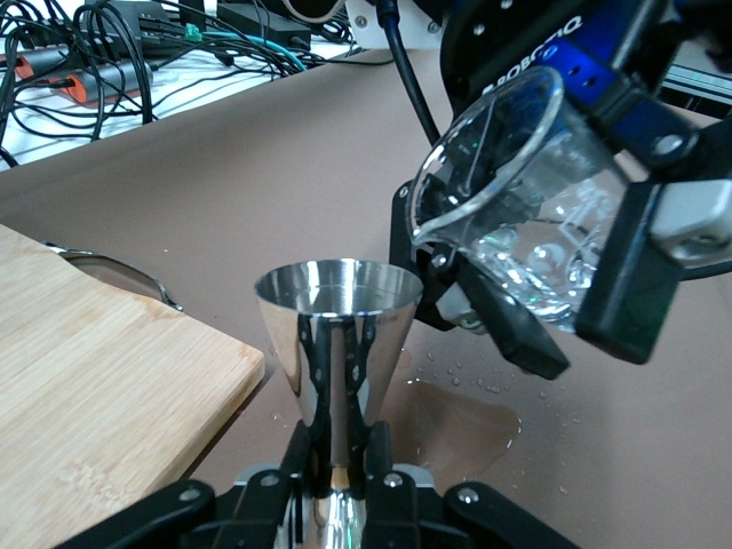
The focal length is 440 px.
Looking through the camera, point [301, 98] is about 606 millimetres away.
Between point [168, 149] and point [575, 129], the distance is 408 millimetres.
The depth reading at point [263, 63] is 705 millimetres.
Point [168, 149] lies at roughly 436 millimetres from the camera.
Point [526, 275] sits 147 millimetres from the camera.
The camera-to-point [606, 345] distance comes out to 120 millimetres.
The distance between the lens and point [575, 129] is 134 millimetres.
